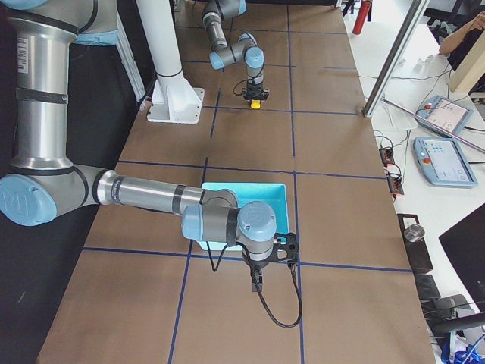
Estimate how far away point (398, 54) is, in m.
1.15
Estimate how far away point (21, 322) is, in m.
0.89
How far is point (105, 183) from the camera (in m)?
0.72
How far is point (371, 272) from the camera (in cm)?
98.9
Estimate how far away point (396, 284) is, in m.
0.97
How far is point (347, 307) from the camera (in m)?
0.92
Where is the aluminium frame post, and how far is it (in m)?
(405, 34), 1.087 m
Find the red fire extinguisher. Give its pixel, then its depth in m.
(360, 20), 2.044 m
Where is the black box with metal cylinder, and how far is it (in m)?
(413, 231), 1.086 m
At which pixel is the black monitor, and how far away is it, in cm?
(463, 246), 90.9 cm
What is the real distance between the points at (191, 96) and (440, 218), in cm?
129.0
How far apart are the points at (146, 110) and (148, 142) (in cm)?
21.5
